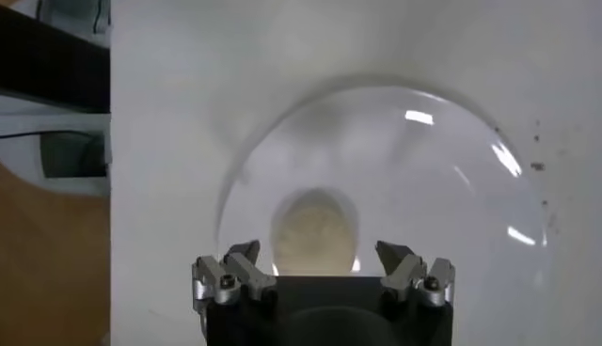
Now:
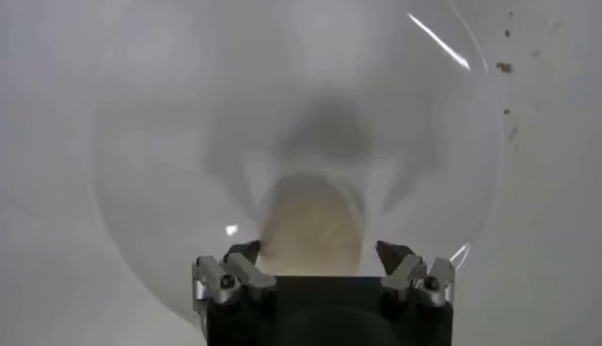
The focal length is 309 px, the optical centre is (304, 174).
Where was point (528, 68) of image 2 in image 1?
[558, 164]
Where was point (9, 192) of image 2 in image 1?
[151, 302]
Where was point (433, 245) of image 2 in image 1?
[494, 322]
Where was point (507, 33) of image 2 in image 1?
[536, 138]
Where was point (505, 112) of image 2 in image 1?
[543, 202]
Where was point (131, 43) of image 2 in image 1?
[242, 182]
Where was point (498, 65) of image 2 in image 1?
[532, 165]
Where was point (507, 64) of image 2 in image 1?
[540, 164]
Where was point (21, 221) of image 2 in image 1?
[160, 324]
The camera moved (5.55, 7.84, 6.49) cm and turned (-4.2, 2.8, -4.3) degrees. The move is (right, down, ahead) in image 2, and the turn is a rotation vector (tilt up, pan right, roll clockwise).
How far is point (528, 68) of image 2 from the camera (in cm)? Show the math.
In image 1: (558, 164)
Lens distortion: small
Without the rotation = (558, 164) rotated by (4.2, -2.8, 4.3) degrees = (535, 160)
Shift in y = 160 - 68 = 92 px
Pixels from centre = 160 - 174 = -14 px
Depth = (focal length * move down - pixels from centre * move ahead) / shift = (309 * 7.84 - (-14) * 6.49) / 92 = (2422.56 - (-90.86)) / 92 = 2513.42 / 92 = 27.3 cm
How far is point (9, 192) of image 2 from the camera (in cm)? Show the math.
In image 1: (151, 302)
Lens distortion: small
Without the rotation = (151, 302) rotated by (4.2, -2.8, 4.3) degrees = (128, 267)
Shift in x = 128 - 9 = 119 px
Pixels from centre = 128 - 304 = -176 px
Depth = (focal length * move right - pixels from centre * move ahead) / shift = (309 * 5.55 - (-176) * 6.49) / 119 = (1714.95 - (-1142.24)) / 119 = 2857.19 / 119 = 24.0 cm
